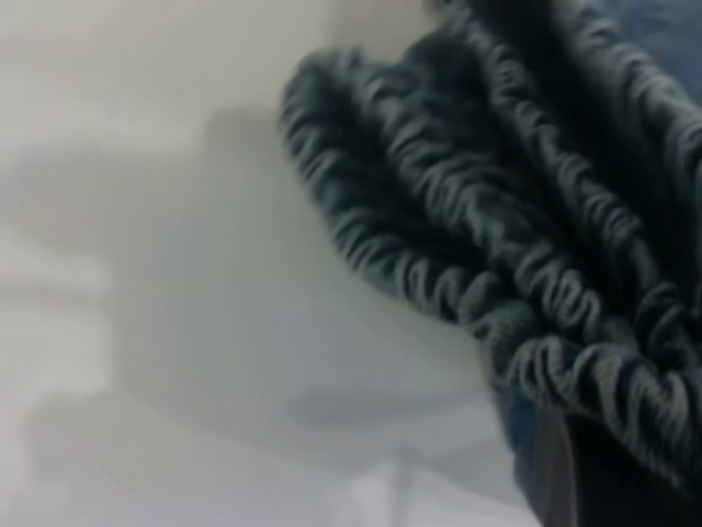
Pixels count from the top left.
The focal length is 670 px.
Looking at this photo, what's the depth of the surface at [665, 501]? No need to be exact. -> 9 cm.
